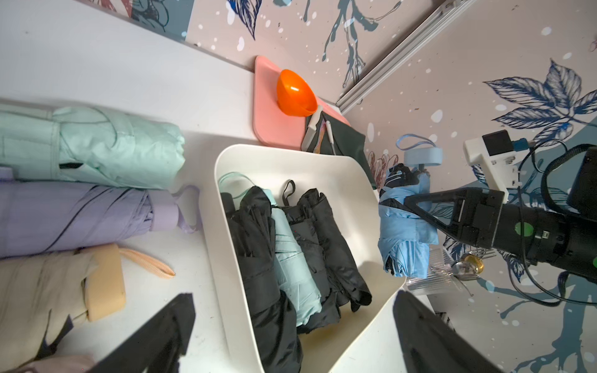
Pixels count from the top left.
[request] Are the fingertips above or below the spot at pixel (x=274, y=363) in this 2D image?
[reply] above
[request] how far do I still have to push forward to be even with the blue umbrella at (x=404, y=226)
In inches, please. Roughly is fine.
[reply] 7 in
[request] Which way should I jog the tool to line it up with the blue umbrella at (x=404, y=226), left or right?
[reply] right
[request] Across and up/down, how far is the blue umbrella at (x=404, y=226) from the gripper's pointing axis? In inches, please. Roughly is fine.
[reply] right: 6 in / down: 4 in
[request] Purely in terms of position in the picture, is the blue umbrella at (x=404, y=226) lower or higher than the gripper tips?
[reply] higher
